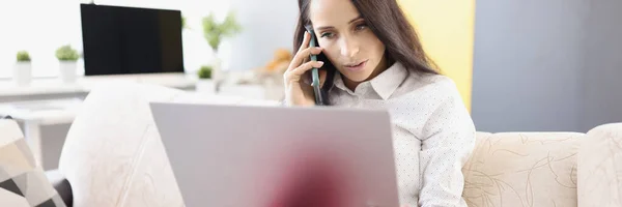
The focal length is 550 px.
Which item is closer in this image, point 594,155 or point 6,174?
point 594,155

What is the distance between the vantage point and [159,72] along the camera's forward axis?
10.8ft

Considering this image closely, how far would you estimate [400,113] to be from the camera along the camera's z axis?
1.13 metres

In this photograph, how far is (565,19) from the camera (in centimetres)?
227

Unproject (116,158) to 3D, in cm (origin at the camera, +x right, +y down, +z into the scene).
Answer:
(-52, 15, 147)

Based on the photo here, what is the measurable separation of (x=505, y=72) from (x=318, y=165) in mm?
1987

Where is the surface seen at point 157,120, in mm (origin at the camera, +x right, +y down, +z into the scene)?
(-228, 25, 820)

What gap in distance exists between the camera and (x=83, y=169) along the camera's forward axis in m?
1.46

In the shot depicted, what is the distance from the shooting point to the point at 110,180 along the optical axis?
1.46m

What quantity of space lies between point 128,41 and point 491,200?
2.46 m

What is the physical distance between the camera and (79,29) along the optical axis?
327cm

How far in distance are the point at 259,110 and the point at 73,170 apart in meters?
0.98

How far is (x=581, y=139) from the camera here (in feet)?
3.70

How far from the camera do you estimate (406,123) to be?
1105mm

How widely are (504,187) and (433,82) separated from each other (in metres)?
0.26

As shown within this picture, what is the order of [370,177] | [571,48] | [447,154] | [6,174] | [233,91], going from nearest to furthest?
[370,177]
[447,154]
[6,174]
[571,48]
[233,91]

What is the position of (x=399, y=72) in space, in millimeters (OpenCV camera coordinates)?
(189, -65, 1178)

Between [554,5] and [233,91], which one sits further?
[233,91]

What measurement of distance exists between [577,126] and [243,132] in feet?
6.45

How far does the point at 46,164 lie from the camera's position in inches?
110

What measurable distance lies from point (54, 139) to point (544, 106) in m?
2.36

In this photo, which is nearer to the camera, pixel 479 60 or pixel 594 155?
pixel 594 155

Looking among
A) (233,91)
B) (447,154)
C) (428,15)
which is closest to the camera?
(447,154)
